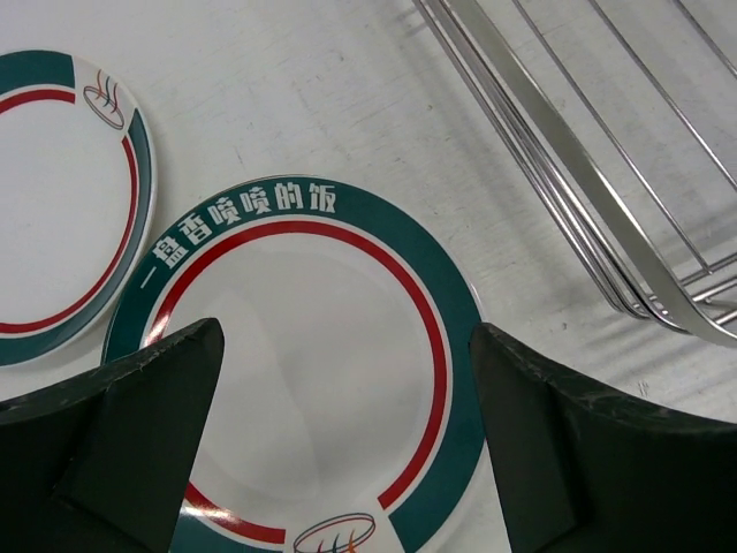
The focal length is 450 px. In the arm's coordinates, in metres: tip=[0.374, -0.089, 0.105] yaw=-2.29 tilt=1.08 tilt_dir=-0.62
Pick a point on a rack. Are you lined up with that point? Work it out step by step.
Rack: pixel (689, 298)
Where the gripper would land if lowered vertically: (379, 343)
Error right in the picture ≈ 0.095 m
Error up in the picture ≈ 0.006 m
Picture right, in the arm's axes = (cos(yaw), sin(yaw)) = (cos(-2.29), sin(-2.29)) = (-0.659, -0.752)
Picture up, in the arm's axes = (-sin(yaw), cos(yaw)) = (0.752, -0.659)
Move = error right * picture right + error up * picture up = 0.095 * (-0.659, -0.752) + 0.006 * (0.752, -0.659) = (-0.058, -0.075) m
New position = tip + move = (0.374, -0.089) + (-0.058, -0.075) = (0.316, -0.164) m
Length of the move = sqrt((-0.058)^2 + (-0.075)^2) = 0.095 m
Lined up (within 0.02 m)? 0.095 >= 0.02, so no
